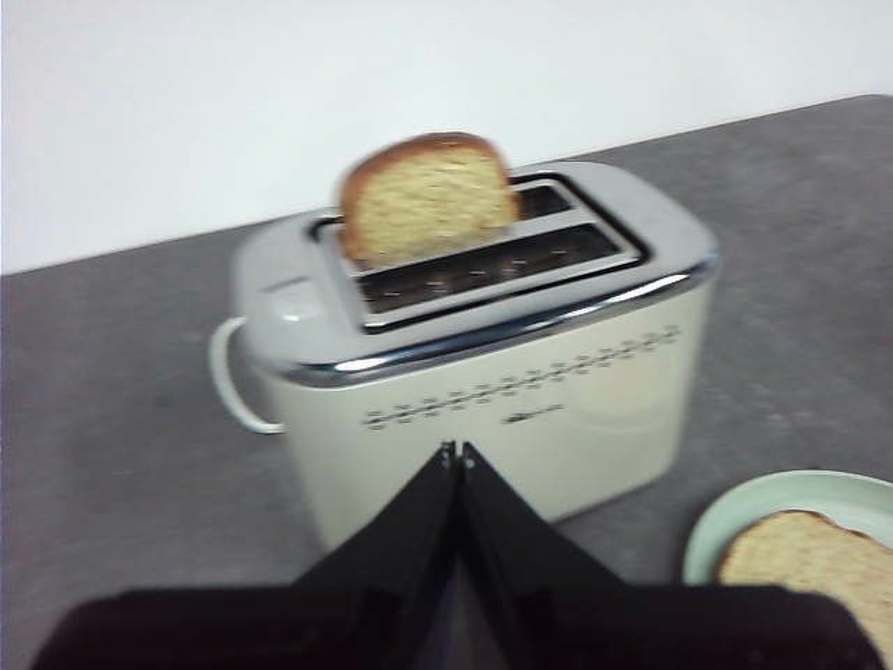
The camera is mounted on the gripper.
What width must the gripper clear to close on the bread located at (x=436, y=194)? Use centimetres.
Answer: 6.2
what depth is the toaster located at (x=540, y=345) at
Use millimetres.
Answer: 291
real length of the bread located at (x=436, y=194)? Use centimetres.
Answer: 9.4
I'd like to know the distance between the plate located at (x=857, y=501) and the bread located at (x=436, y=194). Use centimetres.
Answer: 32.5
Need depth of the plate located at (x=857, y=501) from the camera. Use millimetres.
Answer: 401
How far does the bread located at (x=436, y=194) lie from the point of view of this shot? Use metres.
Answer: 0.348
